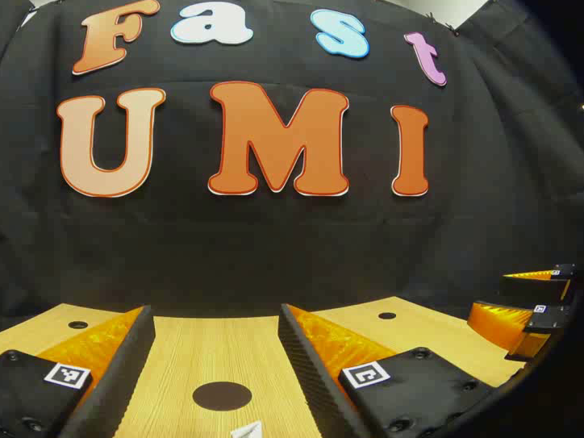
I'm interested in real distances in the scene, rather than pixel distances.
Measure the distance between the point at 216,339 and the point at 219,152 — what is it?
50.8cm

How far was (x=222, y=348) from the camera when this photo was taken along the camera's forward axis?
47.1cm

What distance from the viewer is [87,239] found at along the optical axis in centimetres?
50.5

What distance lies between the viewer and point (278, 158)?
0.631 m

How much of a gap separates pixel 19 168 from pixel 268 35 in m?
0.881

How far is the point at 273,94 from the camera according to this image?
625mm

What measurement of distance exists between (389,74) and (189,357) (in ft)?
3.205

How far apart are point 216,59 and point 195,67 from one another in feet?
0.222

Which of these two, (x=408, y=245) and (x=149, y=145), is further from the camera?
(x=408, y=245)

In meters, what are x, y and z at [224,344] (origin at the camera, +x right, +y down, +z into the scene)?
(-0.126, 0.314, 0.493)

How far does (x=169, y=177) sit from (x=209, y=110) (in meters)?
0.222

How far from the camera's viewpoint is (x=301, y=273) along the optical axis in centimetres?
68.8

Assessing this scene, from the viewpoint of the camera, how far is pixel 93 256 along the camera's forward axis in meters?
0.514

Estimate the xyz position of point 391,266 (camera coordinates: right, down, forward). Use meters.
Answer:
(0.329, 0.173, 0.783)

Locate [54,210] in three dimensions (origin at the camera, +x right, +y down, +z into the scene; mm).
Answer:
(-613, -14, 465)

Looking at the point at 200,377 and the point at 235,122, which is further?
the point at 235,122

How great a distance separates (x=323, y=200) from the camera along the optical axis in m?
0.684

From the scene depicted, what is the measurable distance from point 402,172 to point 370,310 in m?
0.457

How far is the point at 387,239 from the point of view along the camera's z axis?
0.767 m

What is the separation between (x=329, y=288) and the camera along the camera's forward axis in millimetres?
723

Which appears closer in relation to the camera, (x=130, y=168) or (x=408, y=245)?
(x=130, y=168)
